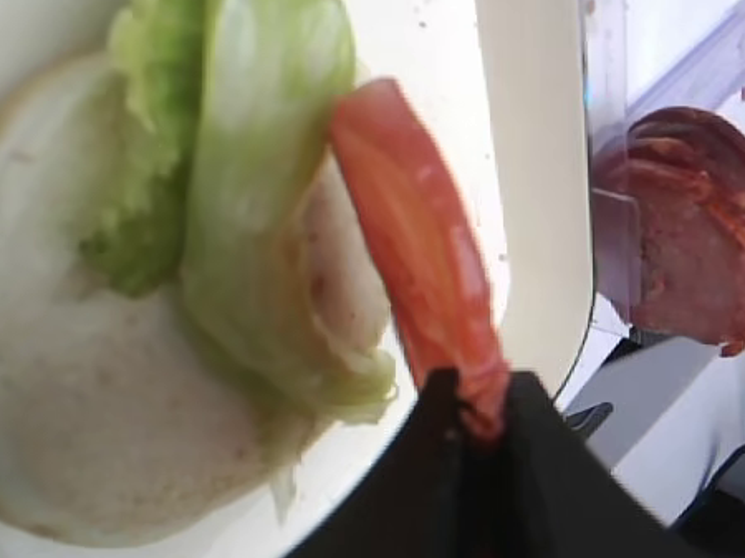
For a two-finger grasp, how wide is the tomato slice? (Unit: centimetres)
1.5cm
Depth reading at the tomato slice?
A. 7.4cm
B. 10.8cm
B. 10.8cm
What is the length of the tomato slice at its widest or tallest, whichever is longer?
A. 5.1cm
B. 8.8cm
A. 5.1cm
